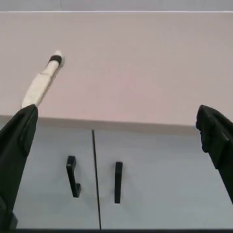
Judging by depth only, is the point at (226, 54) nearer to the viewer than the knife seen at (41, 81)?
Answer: No
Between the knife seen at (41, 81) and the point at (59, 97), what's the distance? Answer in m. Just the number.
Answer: 0.051
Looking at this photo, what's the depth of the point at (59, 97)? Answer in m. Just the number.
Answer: 0.302
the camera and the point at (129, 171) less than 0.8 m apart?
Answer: Yes
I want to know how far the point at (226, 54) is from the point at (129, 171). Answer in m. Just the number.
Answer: 0.292
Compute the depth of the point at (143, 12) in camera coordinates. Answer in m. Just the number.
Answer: 0.646
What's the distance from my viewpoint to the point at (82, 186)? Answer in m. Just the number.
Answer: 0.386
